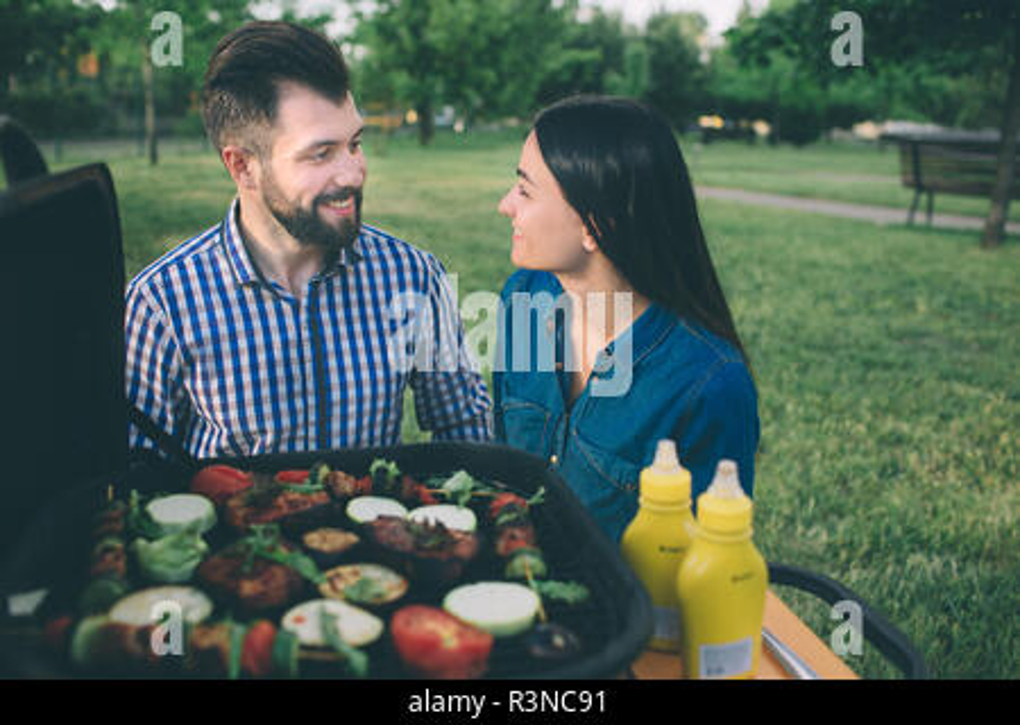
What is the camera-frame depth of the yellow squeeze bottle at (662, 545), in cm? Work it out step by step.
Opposite edges: (673, 442), (652, 648)
Physical span parallel to the image plane ≈ 32.4 cm
Span in the image = √((673 - 652)² + (648 - 442)²) = 207 px
Focal length ≈ 890 px
Distance = focal length · physical span / span in the image = 890 · 32.4 / 207 = 139.3 cm
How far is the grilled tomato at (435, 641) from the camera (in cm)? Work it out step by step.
Opposite edges: (389, 628), (489, 658)
Physical span parallel to the image plane ≈ 13.4 cm
Span in the image = √((489 - 389)² + (658 - 628)²) = 104 px
Distance = focal length · physical span / span in the image = 890 · 13.4 / 104 = 114.7 cm
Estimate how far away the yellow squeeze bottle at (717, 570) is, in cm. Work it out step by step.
Opposite edges: (722, 461), (721, 679)
Physical span parallel to the image plane ≈ 32.3 cm
Span in the image = √((722 - 721)² + (679 - 461)²) = 218 px
Distance = focal length · physical span / span in the image = 890 · 32.3 / 218 = 131.9 cm
